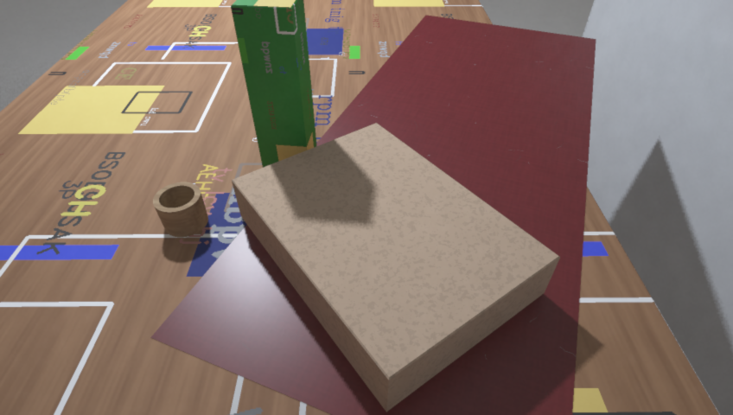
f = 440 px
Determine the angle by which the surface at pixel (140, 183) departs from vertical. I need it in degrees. 90°
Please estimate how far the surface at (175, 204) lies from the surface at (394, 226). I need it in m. 0.176 meters
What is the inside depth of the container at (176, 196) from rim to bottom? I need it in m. 0.020 meters
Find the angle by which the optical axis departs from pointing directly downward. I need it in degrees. 47°
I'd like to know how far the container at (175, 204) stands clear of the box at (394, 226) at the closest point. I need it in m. 0.025 meters
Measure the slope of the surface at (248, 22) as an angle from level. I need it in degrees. 90°
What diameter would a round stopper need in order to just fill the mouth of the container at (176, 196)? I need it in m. 0.025 meters
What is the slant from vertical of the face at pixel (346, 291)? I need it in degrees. 90°
